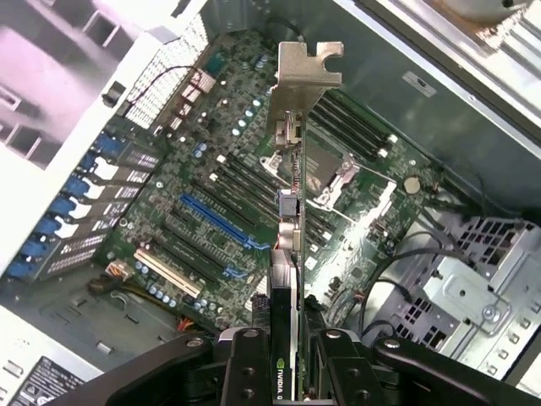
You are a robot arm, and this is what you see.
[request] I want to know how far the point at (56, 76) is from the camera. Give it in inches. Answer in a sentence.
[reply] The distance between the lens and the point at (56, 76) is 15.4 in.
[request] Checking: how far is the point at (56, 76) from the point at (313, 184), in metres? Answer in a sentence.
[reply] The distance from the point at (56, 76) to the point at (313, 184) is 0.331 m.
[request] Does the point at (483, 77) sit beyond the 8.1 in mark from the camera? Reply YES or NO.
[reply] YES
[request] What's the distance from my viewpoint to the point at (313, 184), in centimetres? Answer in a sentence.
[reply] In this image, the depth of the point at (313, 184) is roughly 39.2 cm.
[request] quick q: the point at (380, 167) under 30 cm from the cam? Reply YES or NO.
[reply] NO
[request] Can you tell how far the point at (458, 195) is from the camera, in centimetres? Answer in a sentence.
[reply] The camera sees the point at (458, 195) at a depth of 41.7 cm.
